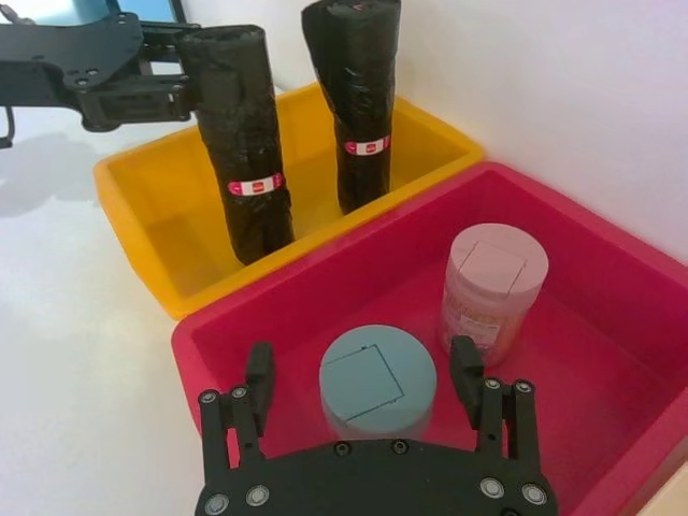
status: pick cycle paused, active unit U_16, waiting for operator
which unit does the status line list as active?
U_16

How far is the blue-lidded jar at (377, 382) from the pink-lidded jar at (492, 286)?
3.0 inches

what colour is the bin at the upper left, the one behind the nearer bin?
It's yellow-orange.

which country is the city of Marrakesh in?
Marrakesh is in Morocco.

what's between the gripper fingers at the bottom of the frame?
a round container with a lid

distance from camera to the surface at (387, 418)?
6.4 inches

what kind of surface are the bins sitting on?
a plain white surface

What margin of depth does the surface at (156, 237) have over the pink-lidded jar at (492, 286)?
5.7 inches

